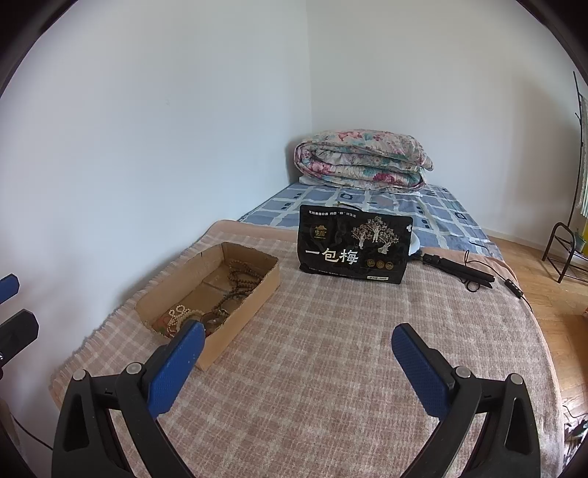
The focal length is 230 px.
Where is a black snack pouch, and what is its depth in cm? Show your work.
Location: (355, 245)
Edge pixels: (351, 278), (360, 209)
Size in the image = √((360 - 351)² + (278 - 209)²) = 70 px
Physical size ≈ 14.5 cm
Depth = focal length · physical size / size in the image = 230 · 14.5 / 70 = 47.6 cm
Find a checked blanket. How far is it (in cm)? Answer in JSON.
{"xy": [331, 368], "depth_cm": 29.9}
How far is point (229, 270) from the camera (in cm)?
50.4
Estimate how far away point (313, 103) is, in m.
1.361
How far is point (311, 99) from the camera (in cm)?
135.4
